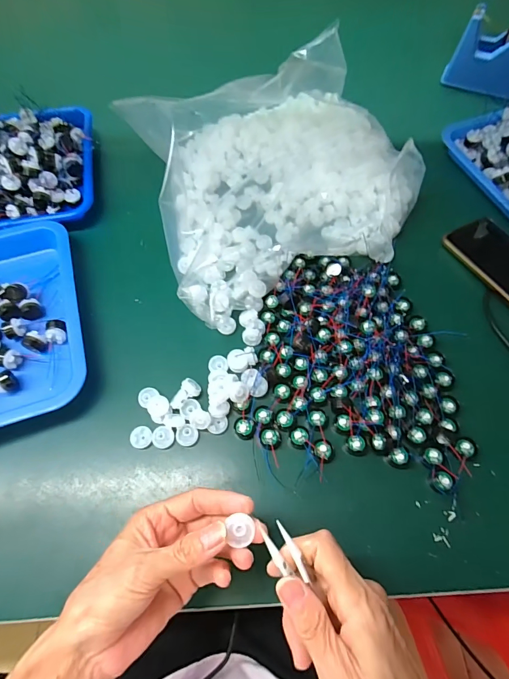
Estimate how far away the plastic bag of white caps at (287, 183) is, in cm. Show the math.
Edge pixels: (167, 98), (254, 346)
Actual span: about 33.8 cm
Span in the image = sqrt((254 - 167)^2 + (346 - 98)^2) = 263 px
Focal length: about 370 px
Distance from the camera = focal length * actual span / span in the image = 370 * 33.8 / 263 = 47.6 cm
